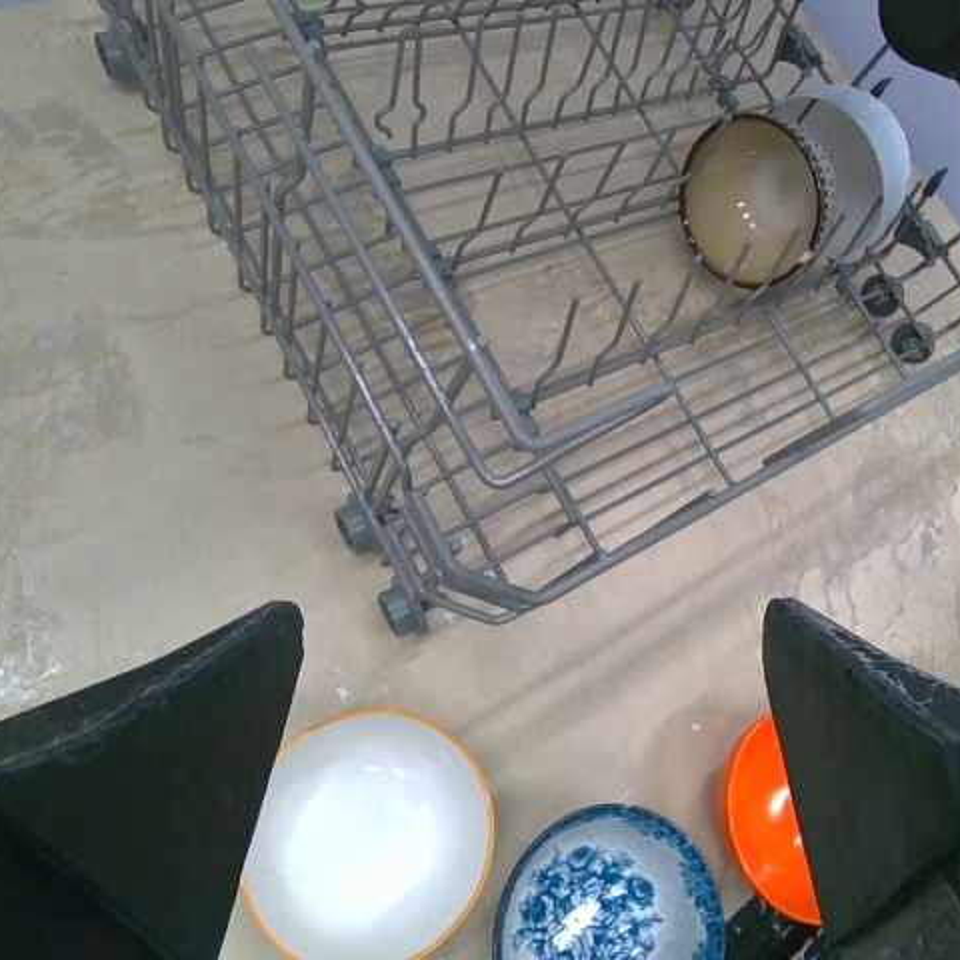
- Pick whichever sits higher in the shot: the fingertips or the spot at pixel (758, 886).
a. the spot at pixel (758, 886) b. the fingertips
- b
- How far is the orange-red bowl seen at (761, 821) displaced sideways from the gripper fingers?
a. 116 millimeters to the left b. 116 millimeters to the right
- b
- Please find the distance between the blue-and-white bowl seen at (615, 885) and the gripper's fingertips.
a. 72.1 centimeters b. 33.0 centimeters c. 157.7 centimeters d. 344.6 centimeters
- b
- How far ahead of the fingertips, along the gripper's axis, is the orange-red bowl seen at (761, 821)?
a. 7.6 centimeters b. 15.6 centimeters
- a
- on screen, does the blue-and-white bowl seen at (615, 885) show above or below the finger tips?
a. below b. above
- a
